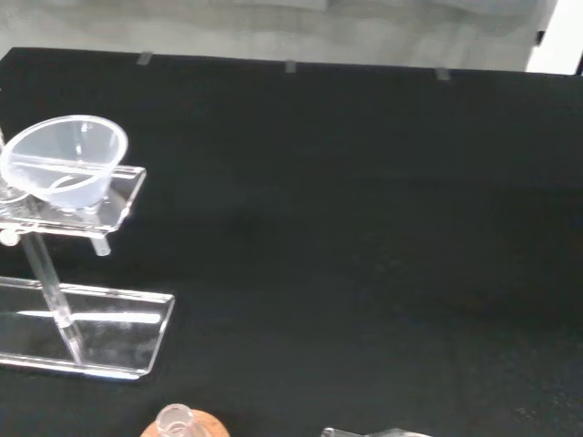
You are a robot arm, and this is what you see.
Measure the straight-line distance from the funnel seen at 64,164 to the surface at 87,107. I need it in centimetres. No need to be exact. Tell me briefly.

About 46 centimeters.

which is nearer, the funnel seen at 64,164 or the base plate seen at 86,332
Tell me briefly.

The funnel sits closer.

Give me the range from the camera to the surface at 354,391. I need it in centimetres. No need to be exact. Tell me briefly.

Somewhere near 53 centimeters.

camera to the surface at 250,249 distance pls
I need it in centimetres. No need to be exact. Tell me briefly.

Roughly 65 centimeters from the viewpoint.

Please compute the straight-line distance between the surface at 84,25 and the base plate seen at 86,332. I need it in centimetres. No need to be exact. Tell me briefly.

83 centimeters or so.

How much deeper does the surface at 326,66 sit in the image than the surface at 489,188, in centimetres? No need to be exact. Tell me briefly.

About 23 centimeters further away.

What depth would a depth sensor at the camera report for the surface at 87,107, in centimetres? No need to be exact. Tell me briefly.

Its depth is about 86 centimeters.

